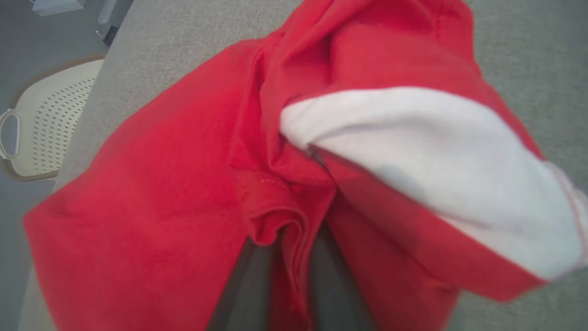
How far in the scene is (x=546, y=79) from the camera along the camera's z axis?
0.427 feet

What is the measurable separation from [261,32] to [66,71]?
0.521m

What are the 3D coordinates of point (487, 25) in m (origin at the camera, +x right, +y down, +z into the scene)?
(0.125, -0.097, 0.143)

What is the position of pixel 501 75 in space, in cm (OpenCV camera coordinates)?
(12.3, -5.9, 13.2)

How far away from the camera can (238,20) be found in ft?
0.523

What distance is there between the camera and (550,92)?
0.128m

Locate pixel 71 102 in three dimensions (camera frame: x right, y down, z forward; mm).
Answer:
(-521, -163, 501)

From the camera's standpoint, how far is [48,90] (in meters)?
0.461

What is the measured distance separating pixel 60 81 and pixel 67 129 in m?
0.129

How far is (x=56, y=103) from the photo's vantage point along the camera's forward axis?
0.488 meters

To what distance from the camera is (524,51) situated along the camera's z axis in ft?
0.446

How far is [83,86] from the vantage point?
1.533 ft

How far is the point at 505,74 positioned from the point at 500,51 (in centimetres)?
1.7

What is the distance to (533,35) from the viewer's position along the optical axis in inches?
5.49

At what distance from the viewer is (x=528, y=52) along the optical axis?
5.34 inches
